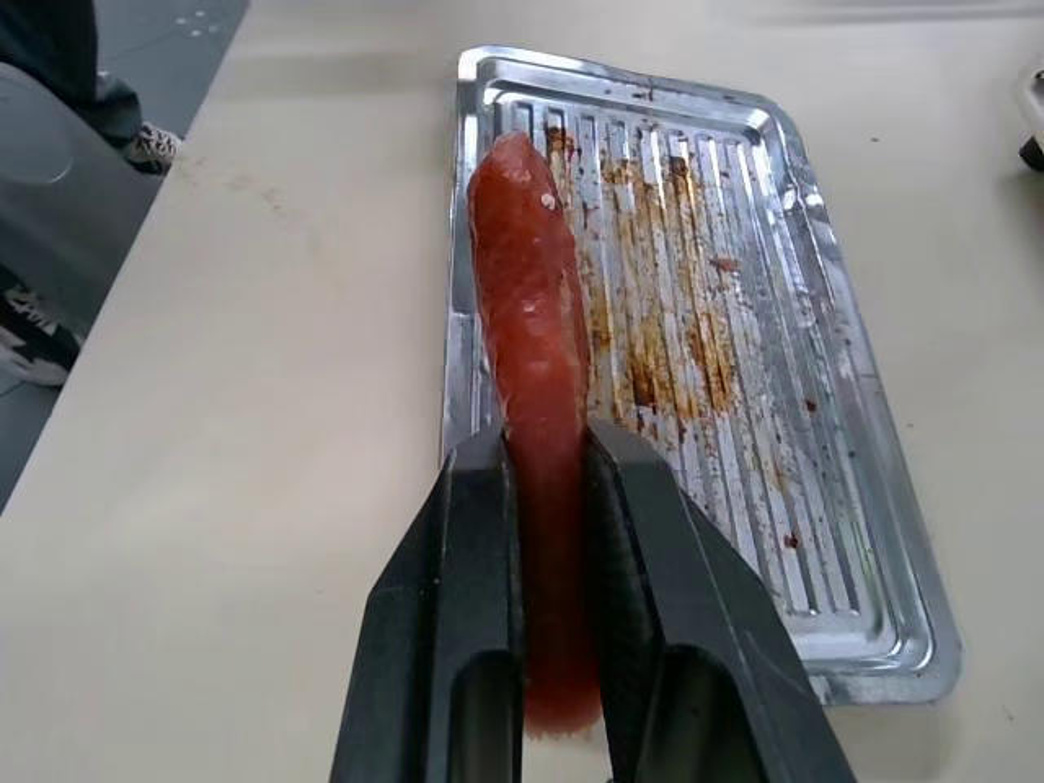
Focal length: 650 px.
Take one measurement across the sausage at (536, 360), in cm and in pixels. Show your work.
Real span: about 9.0 cm
Edge pixels: (511, 136), (578, 731)
Span in the image = sqrt((578 - 511)^2 + (731 - 136)^2) = 599 px
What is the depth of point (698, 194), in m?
0.260
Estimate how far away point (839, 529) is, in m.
0.200
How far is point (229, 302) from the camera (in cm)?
18.8
